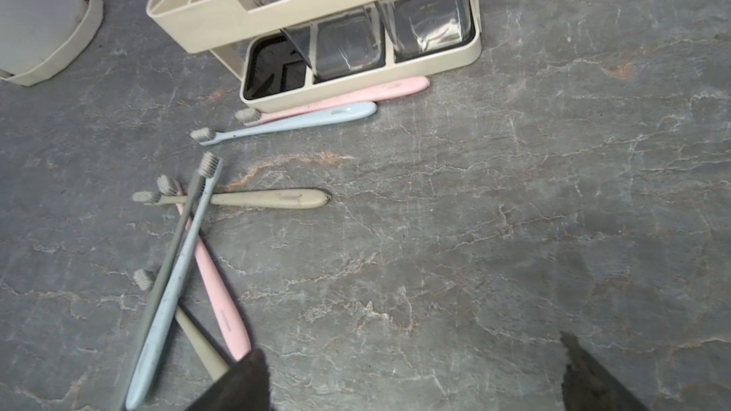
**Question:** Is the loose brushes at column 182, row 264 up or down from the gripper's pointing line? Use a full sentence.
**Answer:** To aim directly at the loose brushes at column 182, row 264, the end effector must shift, in its own frame, down.

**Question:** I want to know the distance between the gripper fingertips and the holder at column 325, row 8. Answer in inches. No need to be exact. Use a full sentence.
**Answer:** The gap from the gripper tips to the holder at column 325, row 8 is around 9 inches.

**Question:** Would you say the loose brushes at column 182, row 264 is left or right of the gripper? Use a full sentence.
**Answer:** To center on the loose brushes at column 182, row 264, the arm must translate left.

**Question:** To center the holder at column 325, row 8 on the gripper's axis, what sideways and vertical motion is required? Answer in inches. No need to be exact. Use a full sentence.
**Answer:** Aligning the claw with the holder at column 325, row 8 in the tool frame takes 2 inches to the left and 3 inches up.

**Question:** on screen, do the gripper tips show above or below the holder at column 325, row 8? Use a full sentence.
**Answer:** The gripper tips appear below the holder at column 325, row 8 in the image.

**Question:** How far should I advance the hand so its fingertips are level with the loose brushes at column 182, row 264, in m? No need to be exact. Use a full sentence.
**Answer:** The approach depth from the fingertips to the loose brushes at column 182, row 264 is about 0.15 meters.

